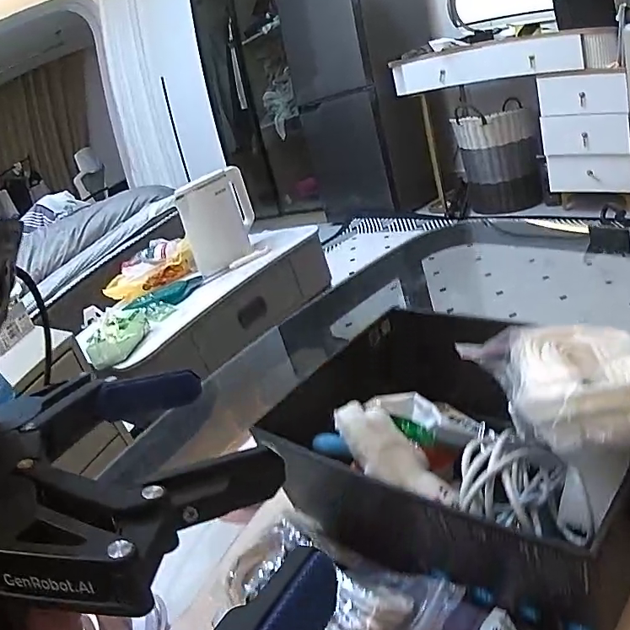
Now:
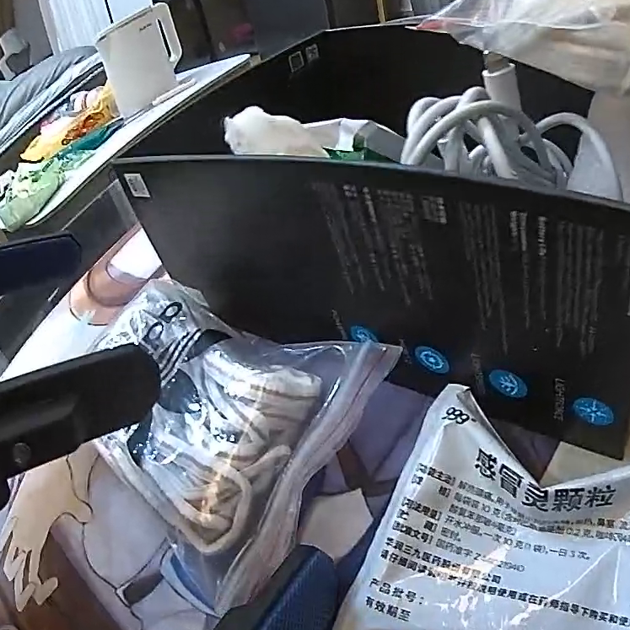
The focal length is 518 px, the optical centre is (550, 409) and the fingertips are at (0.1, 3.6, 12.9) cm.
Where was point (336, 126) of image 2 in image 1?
[410, 400]
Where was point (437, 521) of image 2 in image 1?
out of view
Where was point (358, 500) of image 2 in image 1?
out of view
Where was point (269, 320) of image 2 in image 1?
[371, 550]
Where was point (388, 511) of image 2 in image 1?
out of view
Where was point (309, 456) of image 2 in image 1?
out of view
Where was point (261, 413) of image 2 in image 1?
[375, 621]
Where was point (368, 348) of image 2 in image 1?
[443, 585]
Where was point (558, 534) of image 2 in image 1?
out of view
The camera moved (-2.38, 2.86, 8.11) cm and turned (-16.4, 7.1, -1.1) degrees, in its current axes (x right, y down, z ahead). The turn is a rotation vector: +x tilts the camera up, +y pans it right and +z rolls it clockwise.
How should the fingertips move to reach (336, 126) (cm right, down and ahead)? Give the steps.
Same point in image 1: (410, 400)
Lens distortion: too large to triangulate
Depth by eye ≈ 16.6 cm
Right of the camera ≈ -8.2 cm
Down from the camera ≈ -11.0 cm
Offset = (right, down, depth) - fingertips = (-8.2, -11.0, 16.6) - (0.1, 3.6, 12.9) = (-8.3, -14.6, 3.7) cm
Between the fingers? no
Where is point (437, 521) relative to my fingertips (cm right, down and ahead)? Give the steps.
Same point in image 1: out of view, so can't triangulate
Depth by eye ≈ 11.2 cm
Right of the camera = (x - centre x) * depth / focal length = (437 - 550) * 11.2 / 518 = -2.4 cm
Down from the camera = (y - centre y) * depth / focal length = (521 - 409) * 11.2 / 518 = 2.4 cm
Offset = (right, down, depth) - fingertips = (-2.4, 2.4, 11.2) - (0.1, 3.6, 12.9) = (-2.5, -1.2, -1.7) cm
Between the fingers? maybe
